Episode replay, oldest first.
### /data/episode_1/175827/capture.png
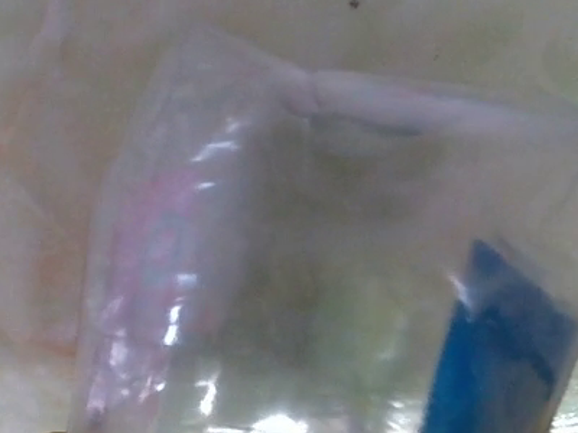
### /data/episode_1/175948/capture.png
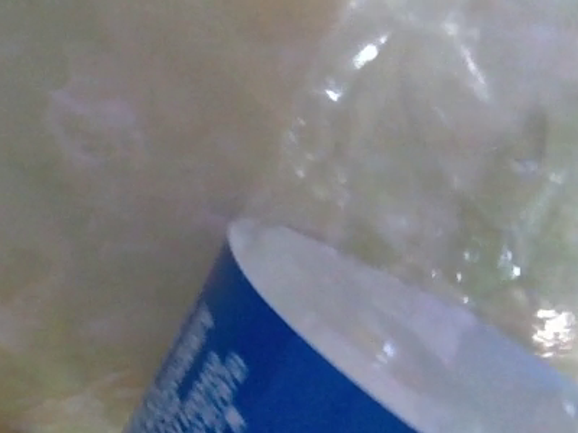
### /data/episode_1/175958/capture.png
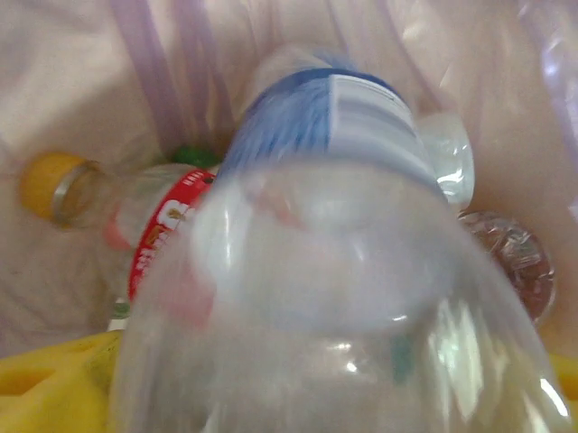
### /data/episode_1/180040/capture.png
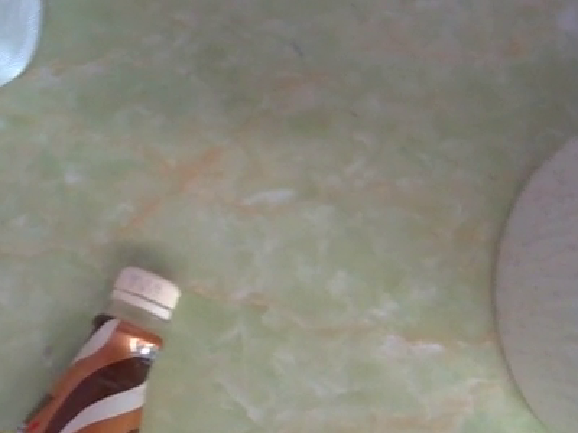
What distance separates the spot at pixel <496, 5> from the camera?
approximately 356mm
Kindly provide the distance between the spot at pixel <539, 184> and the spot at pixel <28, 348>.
approximately 294mm
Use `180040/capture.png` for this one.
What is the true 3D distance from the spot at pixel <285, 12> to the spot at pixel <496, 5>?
approximately 130mm
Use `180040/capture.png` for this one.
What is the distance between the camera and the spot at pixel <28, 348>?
approximately 294mm
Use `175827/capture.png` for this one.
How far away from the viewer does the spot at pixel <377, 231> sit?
approximately 101mm
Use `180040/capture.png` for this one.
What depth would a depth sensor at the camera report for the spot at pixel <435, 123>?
approximately 340mm
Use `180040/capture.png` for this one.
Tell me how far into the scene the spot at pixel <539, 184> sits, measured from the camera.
approximately 323mm
